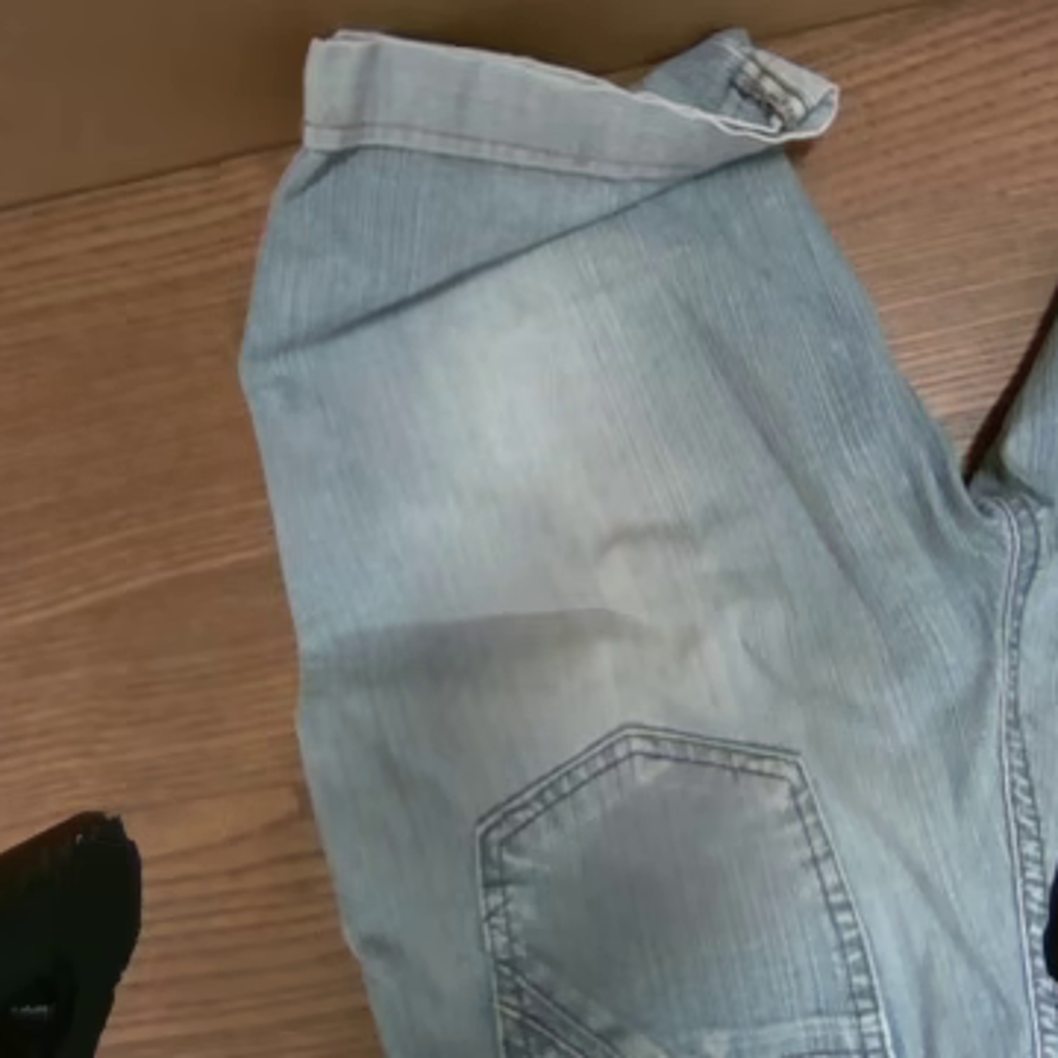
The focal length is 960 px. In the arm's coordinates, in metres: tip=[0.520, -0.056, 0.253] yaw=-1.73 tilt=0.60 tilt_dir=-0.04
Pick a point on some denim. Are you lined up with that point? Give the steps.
Denim: at (745, 674)
Going straight down, the gripper lands at: (653, 725)
Offset right in the image ≈ 0.033 m
Offset up in the image ≈ 0.019 m
Image right, in the arm's axes = (cos(yaw), sin(yaw)) = (cos(-1.73), sin(-1.73)) = (-0.159, -0.987)
Image up, in the arm's axes = (-sin(yaw), cos(yaw)) = (0.987, -0.159)
Move = offset right · image right + offset up · image up = 0.033 · (-0.159, -0.987) + 0.019 · (0.987, -0.159) = (0.014, -0.036) m
Target = tip + move = (0.520, -0.056) + (0.014, -0.036) = (0.534, -0.092) m
Length of the move = √(0.014² + (-0.036)²) = 0.039 m
Lined up (within 0.02 m)? 0.039 ≥ 0.02, so no
